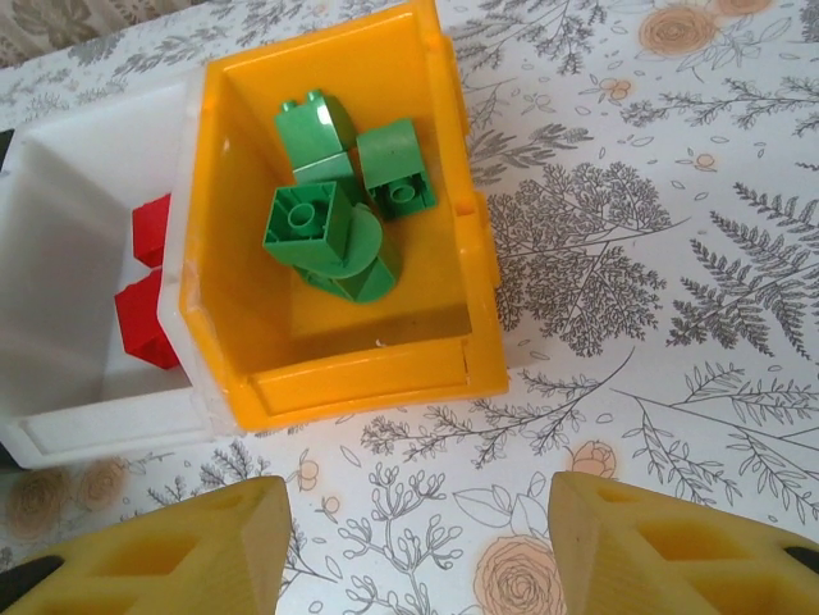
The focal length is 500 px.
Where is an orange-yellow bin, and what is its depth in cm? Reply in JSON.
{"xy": [339, 364], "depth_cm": 20.6}
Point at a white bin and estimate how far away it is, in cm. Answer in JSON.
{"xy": [77, 385], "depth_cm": 27.0}
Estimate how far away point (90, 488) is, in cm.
26.5
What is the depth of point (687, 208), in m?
0.242
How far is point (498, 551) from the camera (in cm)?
20.5
